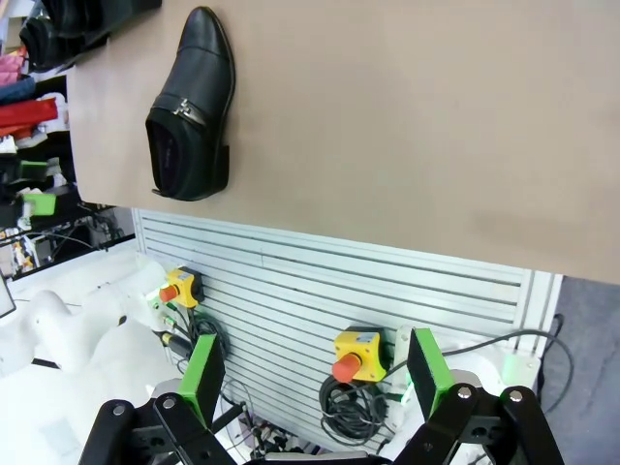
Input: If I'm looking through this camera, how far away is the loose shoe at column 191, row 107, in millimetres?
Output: Looks like 399 millimetres.
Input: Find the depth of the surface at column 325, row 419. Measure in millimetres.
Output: Roughly 680 millimetres.
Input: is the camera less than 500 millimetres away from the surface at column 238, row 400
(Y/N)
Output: N
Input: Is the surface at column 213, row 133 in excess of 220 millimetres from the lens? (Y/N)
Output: Y
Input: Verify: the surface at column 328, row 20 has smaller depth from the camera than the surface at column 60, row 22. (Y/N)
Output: Y
